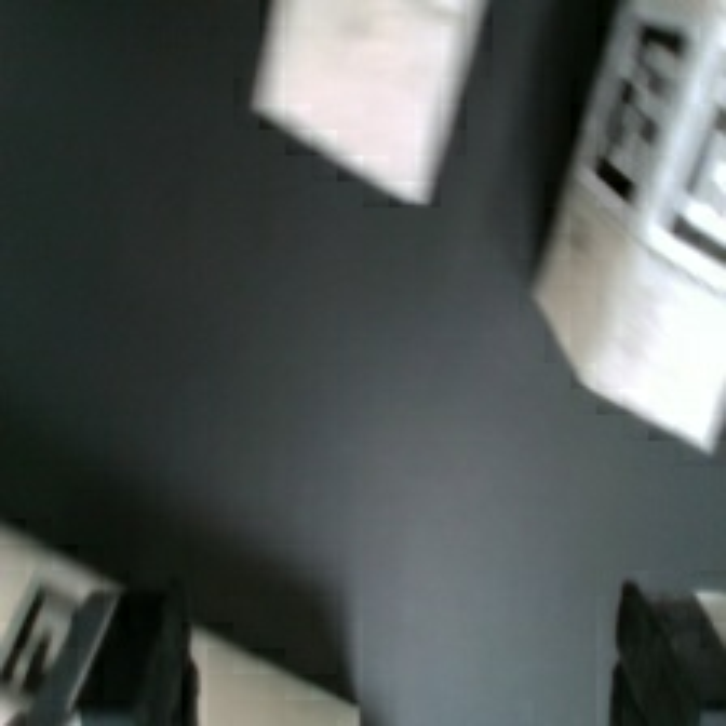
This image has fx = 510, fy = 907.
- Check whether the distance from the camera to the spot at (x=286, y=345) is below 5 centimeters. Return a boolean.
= false
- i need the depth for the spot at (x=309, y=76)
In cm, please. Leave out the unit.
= 8.9
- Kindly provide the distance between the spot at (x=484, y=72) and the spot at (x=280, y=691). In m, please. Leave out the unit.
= 0.112
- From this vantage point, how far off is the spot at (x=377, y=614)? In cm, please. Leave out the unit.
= 15.3
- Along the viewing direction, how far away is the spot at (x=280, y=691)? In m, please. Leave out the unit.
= 0.152
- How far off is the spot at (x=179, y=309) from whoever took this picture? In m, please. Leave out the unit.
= 0.128
